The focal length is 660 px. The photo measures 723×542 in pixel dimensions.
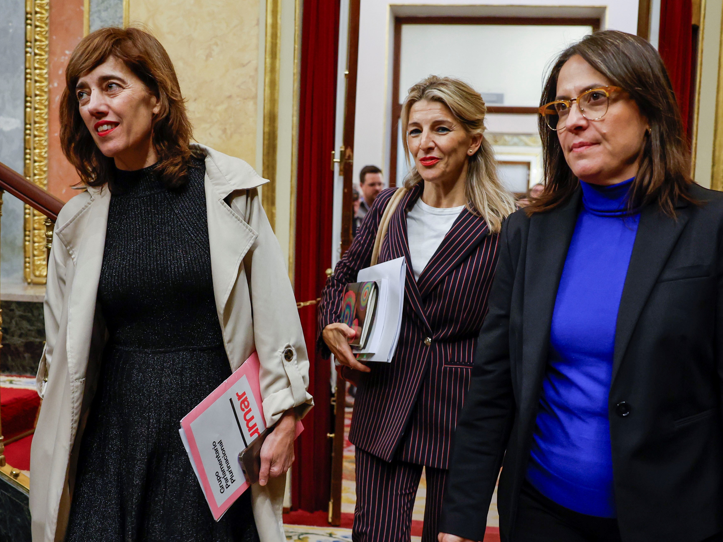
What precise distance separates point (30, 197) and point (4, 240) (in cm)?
245

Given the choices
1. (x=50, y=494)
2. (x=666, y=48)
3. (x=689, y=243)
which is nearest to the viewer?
(x=689, y=243)

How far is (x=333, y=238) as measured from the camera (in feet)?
12.1

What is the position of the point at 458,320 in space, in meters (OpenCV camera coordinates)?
(0.28, 0.14, 1.88)

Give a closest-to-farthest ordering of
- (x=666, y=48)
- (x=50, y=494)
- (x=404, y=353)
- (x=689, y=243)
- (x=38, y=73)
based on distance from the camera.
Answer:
(x=689, y=243)
(x=50, y=494)
(x=404, y=353)
(x=666, y=48)
(x=38, y=73)

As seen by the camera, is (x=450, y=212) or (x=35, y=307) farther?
(x=35, y=307)

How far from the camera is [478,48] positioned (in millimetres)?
7882

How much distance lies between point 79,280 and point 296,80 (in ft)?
7.29

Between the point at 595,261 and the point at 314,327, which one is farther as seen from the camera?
the point at 314,327

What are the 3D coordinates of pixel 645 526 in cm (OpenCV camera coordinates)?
(47, 43, 110)

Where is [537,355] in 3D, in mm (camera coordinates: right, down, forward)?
(323, 155, 1208)

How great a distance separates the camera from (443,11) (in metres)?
7.10

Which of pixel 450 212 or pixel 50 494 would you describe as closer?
pixel 50 494

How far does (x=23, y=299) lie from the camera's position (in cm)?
377

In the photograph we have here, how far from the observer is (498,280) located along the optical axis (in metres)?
1.36

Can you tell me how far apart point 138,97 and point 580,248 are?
1045 mm

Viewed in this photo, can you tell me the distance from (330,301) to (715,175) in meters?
2.42

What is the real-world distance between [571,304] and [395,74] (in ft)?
22.6

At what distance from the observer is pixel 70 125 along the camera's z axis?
1.64 m

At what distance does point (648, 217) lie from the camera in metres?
1.17

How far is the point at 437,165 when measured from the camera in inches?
78.5

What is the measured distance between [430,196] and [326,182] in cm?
151

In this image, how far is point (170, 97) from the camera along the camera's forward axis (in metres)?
1.60
